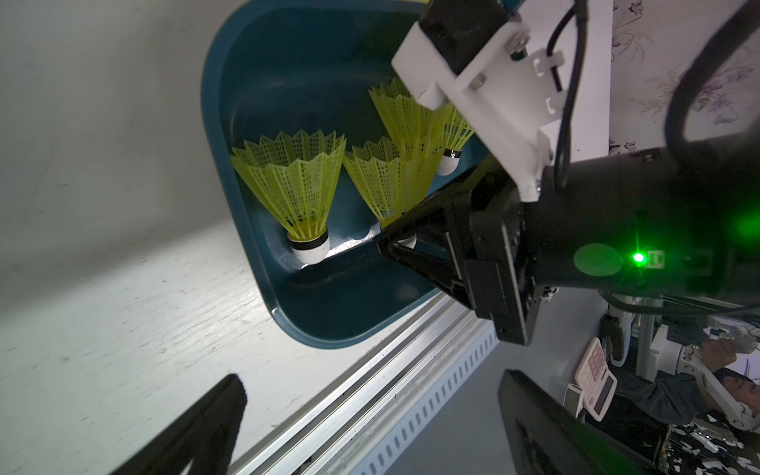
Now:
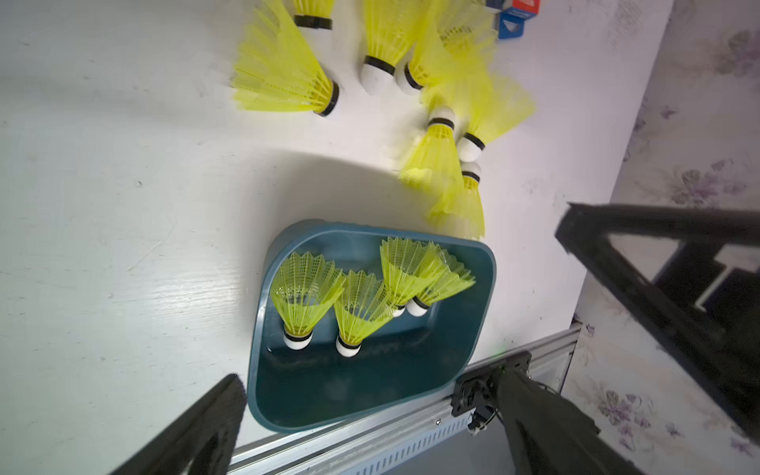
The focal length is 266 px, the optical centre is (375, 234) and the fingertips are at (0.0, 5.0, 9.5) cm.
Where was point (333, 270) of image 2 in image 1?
[324, 139]
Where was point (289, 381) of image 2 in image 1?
[328, 296]
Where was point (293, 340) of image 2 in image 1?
[308, 248]
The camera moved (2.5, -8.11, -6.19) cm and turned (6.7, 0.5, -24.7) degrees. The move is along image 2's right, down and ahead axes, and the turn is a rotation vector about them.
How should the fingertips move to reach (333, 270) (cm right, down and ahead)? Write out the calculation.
Match in image 1: (324, 139)
Lens distortion: small
Without the rotation = (324, 139) rotated by (-6.7, -0.5, 24.7) degrees = (360, 159)
Shift in y = 159 − 270 = -111 px
Pixels from centre = 159 − 234 = -75 px
Depth = (focal length × move down − pixels from centre × move ahead) / shift = (266 × (-8.11) − (-75) × (-6.19)) / (-111) = (-2157.26 − 464.25) / (-111) = -2621.51 / (-111) = 23.6 cm
Right of the camera ≈ -3.7 cm
Down from the camera ≈ 3.0 cm
Offset = (right, down, depth) − fingertips = (-3.7, 3.0, 23.6) − (0.0, 5.0, 9.5) = (-3.7, -2.0, 14.1) cm
Is that point where the fingertips would close? no
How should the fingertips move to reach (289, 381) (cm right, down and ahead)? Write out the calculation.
Match in image 1: (328, 296)
Lens distortion: small, but non-square pixels can throw off triangulation
Estimated depth ≈ 24.6 cm
Right of the camera ≈ -7.9 cm
Down from the camera ≈ 12.7 cm
Offset = (right, down, depth) − fingertips = (-7.9, 12.7, 24.6) − (0.0, 5.0, 9.5) = (-7.9, 7.7, 15.1) cm
Is that point where the fingertips would close? no
